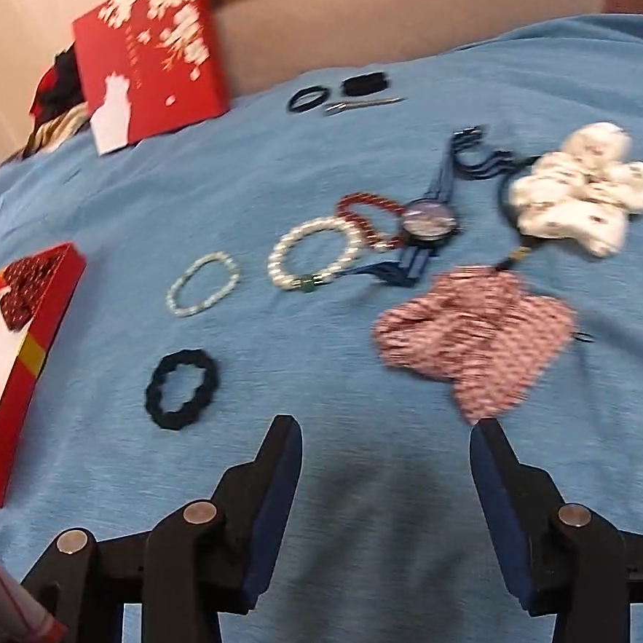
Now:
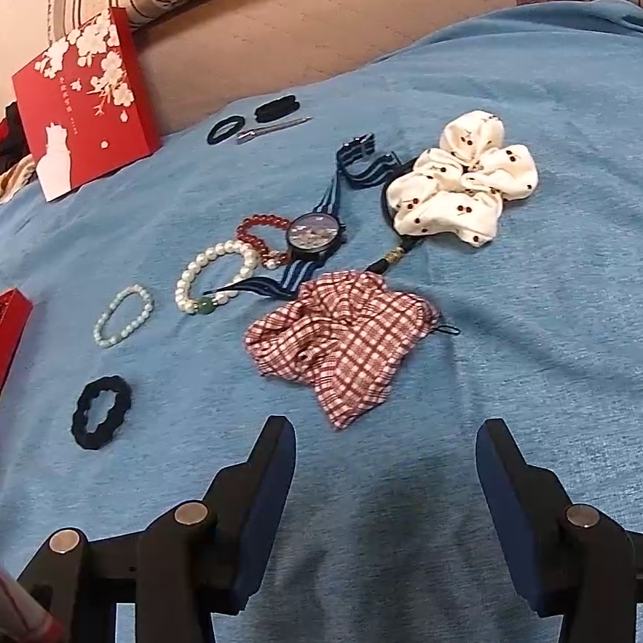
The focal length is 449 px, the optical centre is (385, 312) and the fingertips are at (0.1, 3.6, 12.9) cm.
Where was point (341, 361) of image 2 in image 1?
[490, 361]
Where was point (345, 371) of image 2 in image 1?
[494, 371]
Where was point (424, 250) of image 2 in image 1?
[547, 253]
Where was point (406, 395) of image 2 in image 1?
[540, 398]
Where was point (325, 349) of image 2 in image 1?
[472, 346]
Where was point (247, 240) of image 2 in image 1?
[350, 218]
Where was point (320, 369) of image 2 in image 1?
[463, 366]
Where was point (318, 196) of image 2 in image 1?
[425, 181]
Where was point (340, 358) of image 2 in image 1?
[489, 358]
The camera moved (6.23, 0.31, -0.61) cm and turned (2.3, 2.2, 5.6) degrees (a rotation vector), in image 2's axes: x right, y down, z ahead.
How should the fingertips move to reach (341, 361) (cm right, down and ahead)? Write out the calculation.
Match in image 1: (490, 361)
Lens distortion: small
Without the rotation = (490, 361) rotated by (-2.3, -2.2, -5.6) degrees = (478, 369)
Disparity in x = 478 − 341 = 137 px
Pixels from centre = 478 − 385 = 93 px
Depth = (focal length × move right − pixels from centre × move ahead) ÷ disparity = (449 × 6.23 − 93 × (-0.61)) ÷ 137 = (2797.27 − (-56.73)) ÷ 137 = 2854 ÷ 137 = 20.8 cm
Right of the camera = (x − centre x) × depth ÷ focal length = (341 − 385) × 20.8 ÷ 449 = -2.0 cm
Down from the camera = (y − centre y) × depth ÷ focal length = (361 − 312) × 20.8 ÷ 449 = 2.3 cm
From the fingertips = (right, down, depth) − fingertips = (-2.0, 2.3, 20.8) − (0.1, 3.6, 12.9) = (-2.1, -1.3, 7.9) cm
If I closed now, would that point be between the fingertips? no
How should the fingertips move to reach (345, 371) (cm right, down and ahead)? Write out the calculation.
Match in image 1: (494, 371)
Lens distortion: small
Without the rotation = (494, 371) rotated by (-2.3, -2.2, -5.6) degrees = (483, 379)
Disparity in x = 483 − 345 = 138 px
Pixels from centre = 483 − 385 = 98 px
Depth = (focal length × move right − pixels from centre × move ahead) ÷ disparity = (449 × 6.23 − 98 × (-0.61)) ÷ 138 = (2797.27 − (-59.78)) ÷ 138 = 2857.05 ÷ 138 = 20.7 cm
Right of the camera = (x − centre x) × depth ÷ focal length = (345 − 385) × 20.7 ÷ 449 = -1.8 cm
Down from the camera = (y − centre y) × depth ÷ focal length = (371 − 312) × 20.7 ÷ 449 = 2.7 cm
From the fingertips = (right, down, depth) − fingertips = (-1.8, 2.7, 20.7) − (0.1, 3.6, 12.9) = (-1.9, -0.9, 7.8) cm
If I closed now, would that point be between the fingertips? no
